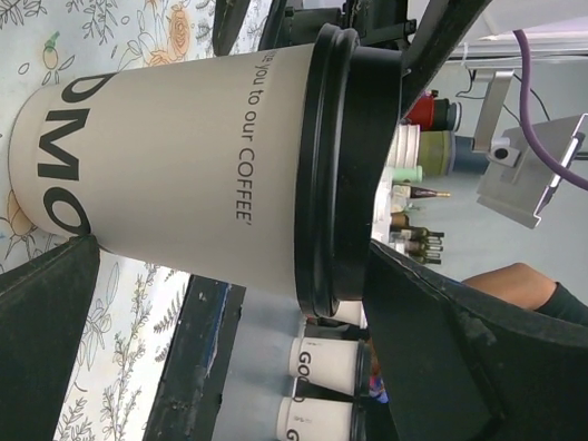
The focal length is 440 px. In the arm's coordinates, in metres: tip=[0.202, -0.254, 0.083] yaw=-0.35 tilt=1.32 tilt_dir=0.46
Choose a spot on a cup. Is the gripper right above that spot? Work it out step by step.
Cup: at (195, 166)
Spot straight below the gripper: (56, 231)
Offset right in the picture ≈ -0.034 m (measured parallel to the ground, though from here the point appears right of the landing spot)
Offset up in the picture ≈ 0.028 m
Picture right, in the arm's axes = (cos(yaw), sin(yaw)) = (cos(-0.35), sin(-0.35)) = (0.939, -0.343)
Picture up, in the arm's axes = (-sin(yaw), cos(yaw)) = (0.343, 0.939)
Move = offset right * picture right + offset up * picture up = -0.034 * (0.939, -0.343) + 0.028 * (0.343, 0.939) = (-0.022, 0.038) m
Target = tip + move = (0.202, -0.254) + (-0.022, 0.038) = (0.180, -0.216) m
Distance to move = sqrt((-0.022)^2 + 0.038^2) = 0.044 m
Lined up (within 0.02 m)? 0.044 >= 0.02, so no
